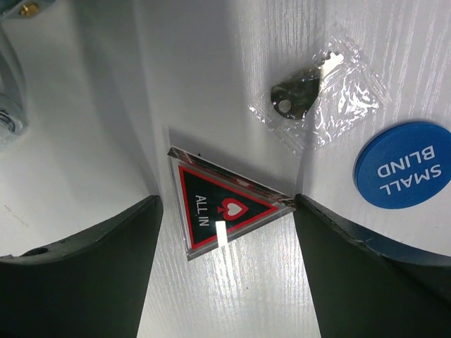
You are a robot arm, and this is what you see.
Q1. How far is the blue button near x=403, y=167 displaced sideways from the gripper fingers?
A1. 87 mm to the right

